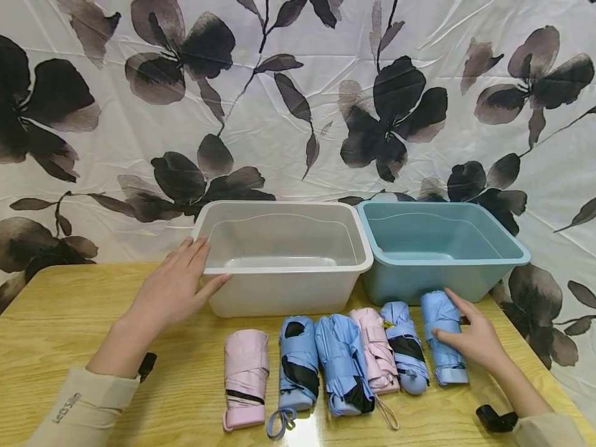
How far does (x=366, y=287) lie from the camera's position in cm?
67.1

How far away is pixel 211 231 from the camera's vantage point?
663 mm

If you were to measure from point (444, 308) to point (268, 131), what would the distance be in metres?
0.49

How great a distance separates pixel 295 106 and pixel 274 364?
0.50 meters

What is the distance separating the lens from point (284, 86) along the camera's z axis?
51.9cm

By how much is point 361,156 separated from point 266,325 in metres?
0.43

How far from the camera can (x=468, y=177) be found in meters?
0.66

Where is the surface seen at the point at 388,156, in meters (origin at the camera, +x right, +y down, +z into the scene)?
(0.191, -0.156, 0.620)

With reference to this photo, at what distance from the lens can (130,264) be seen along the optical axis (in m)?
0.75

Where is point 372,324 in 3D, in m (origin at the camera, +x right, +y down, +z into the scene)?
(0.138, 0.207, 0.544)

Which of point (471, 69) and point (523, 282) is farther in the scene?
point (523, 282)

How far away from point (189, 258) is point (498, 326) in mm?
634

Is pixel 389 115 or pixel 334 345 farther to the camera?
pixel 389 115

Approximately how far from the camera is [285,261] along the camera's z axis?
737mm

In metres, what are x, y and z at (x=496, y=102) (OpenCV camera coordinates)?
(0.381, -0.260, 0.540)

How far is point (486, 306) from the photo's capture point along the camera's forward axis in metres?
0.65

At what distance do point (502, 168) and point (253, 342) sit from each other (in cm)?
62.8

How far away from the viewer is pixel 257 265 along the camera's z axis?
0.74 meters

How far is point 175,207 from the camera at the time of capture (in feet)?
2.18

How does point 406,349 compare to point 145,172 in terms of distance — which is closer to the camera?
point 406,349

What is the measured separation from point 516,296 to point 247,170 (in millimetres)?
635
